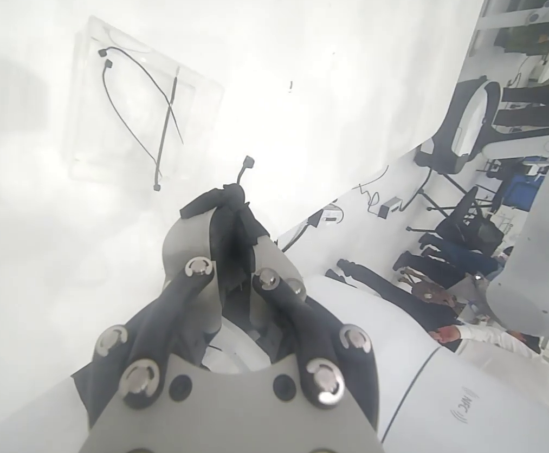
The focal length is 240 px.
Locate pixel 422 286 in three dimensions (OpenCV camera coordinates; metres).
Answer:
(2.056, 0.847, 3.898)

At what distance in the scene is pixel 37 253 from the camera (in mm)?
171

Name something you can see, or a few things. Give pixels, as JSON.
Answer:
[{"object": "clear tray", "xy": [88, 148]}, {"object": "tie", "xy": [246, 164]}]

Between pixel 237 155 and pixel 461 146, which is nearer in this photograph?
pixel 237 155

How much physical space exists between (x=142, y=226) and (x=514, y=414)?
1.346ft

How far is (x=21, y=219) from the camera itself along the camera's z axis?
15.5 cm

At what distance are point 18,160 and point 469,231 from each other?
377.6 cm

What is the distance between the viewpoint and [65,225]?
0.177 m

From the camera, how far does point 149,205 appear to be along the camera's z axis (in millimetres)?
221

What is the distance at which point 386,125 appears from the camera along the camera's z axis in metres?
0.471

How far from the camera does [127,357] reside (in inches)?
2.62

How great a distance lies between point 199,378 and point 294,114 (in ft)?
0.991

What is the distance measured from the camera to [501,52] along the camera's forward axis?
8.589 ft

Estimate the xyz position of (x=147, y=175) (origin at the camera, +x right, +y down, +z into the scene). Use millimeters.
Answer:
(-120, -48, 207)

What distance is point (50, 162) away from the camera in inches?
6.04

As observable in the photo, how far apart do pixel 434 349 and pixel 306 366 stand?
0.355 meters

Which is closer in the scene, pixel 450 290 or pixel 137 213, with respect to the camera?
pixel 137 213
